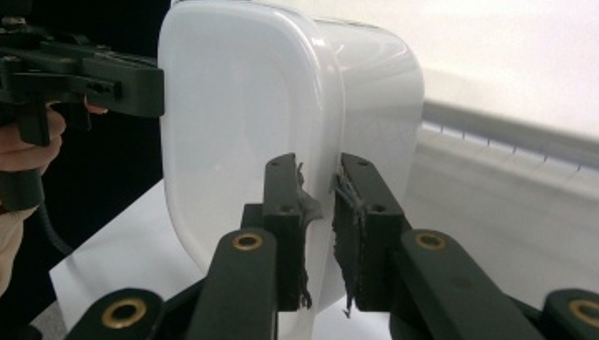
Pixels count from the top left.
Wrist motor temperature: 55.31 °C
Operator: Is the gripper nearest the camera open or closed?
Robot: Slightly open
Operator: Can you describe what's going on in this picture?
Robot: A glossy white container with rounded corners stands on its side on a white surface, with the black jaws of a gripper in front of it. At the left, a hand holds another black gripper-like device against the container. The background is pale on the right and very dark on the left.
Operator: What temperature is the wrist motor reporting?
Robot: 55.31 °C
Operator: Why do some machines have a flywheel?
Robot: A flywheel stores rotational energy and helps keep the machine's speed steady.
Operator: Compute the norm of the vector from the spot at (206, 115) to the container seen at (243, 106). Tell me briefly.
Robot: 3.0 centimetres or so.
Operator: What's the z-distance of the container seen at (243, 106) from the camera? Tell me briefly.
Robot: Its depth is about 14.4 centimetres.
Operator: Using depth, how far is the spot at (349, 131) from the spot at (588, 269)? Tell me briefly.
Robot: Roughly 25.6 centimetres in a straight line.
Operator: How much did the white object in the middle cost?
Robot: I can't tell its price from a photo.
